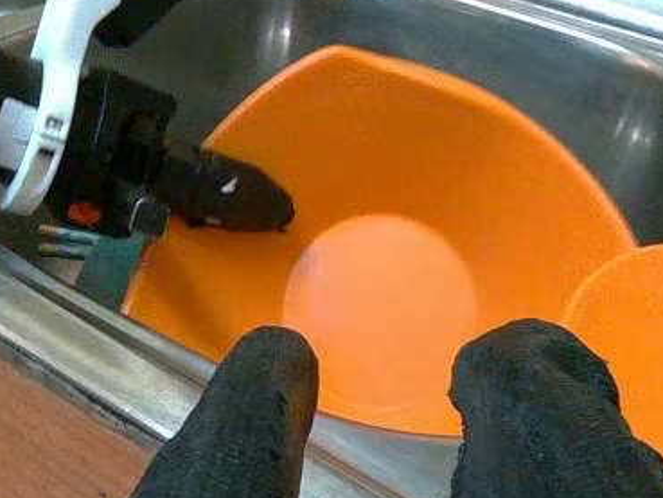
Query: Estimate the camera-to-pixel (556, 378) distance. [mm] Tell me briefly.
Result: The camera sees pixel (556, 378) at a depth of 86 millimeters.
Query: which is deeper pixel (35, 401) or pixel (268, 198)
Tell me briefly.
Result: Between pixel (35, 401) and pixel (268, 198), the more distant from the lens is pixel (268, 198).
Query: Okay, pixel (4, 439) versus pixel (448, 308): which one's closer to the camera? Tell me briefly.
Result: Weighing pixel (4, 439) against pixel (448, 308) for camera distance, the nearer is pixel (4, 439).
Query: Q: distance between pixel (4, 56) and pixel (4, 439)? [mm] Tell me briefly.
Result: From pixel (4, 56) to pixel (4, 439) it is 138 millimeters.
